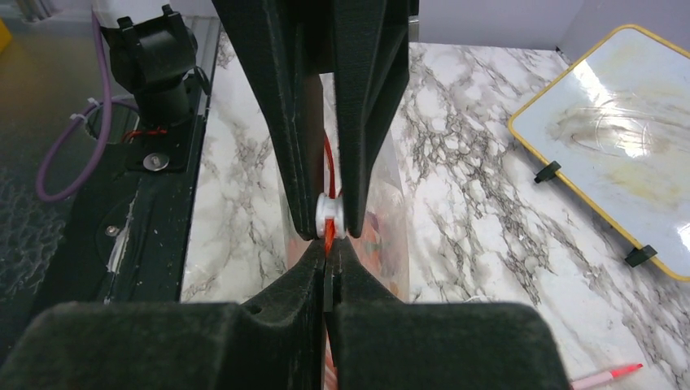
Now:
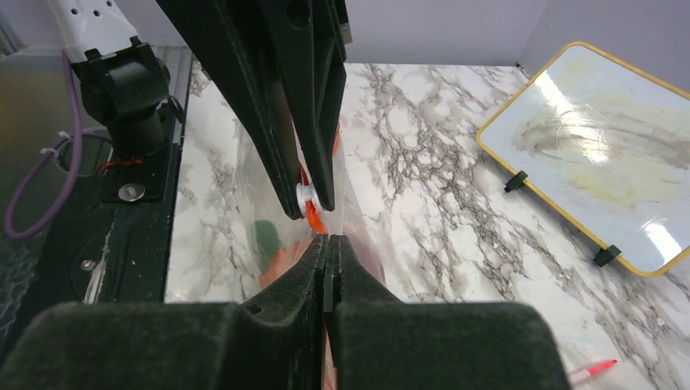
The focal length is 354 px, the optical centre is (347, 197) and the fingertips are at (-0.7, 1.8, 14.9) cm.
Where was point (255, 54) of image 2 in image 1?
[293, 27]
